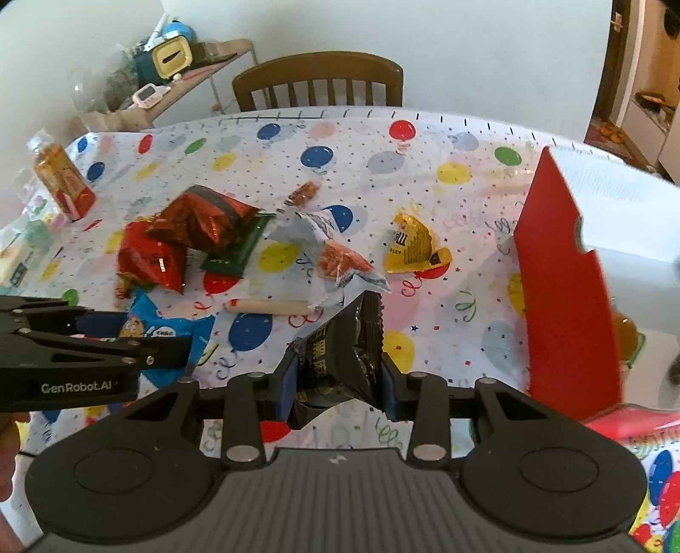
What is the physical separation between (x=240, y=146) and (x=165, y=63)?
67.4cm

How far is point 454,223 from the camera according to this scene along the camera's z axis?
11.55 inches

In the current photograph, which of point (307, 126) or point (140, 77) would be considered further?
point (140, 77)

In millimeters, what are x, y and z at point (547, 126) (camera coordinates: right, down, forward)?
(772, -576, 872)

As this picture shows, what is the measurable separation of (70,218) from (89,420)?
0.396 m

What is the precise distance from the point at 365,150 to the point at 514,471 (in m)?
0.393

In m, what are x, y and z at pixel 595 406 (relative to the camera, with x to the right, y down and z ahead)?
(0.125, 0.059, 0.107)

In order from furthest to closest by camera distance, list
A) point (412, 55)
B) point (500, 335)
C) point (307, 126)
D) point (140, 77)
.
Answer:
point (412, 55)
point (140, 77)
point (307, 126)
point (500, 335)

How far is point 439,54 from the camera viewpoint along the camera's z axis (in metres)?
0.795

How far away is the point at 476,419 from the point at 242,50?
1.208 metres

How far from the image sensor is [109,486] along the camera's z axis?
1.47 inches

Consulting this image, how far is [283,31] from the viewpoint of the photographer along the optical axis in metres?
0.825

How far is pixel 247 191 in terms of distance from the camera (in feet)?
1.192

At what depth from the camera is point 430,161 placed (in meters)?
0.355

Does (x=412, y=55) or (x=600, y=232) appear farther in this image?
(x=412, y=55)

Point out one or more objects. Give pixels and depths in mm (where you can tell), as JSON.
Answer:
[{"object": "black snack packet", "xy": [340, 349], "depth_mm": 121}, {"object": "blue packet", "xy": [162, 331]}]

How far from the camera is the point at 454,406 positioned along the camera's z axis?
0.083 metres

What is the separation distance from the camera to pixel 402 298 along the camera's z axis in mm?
252
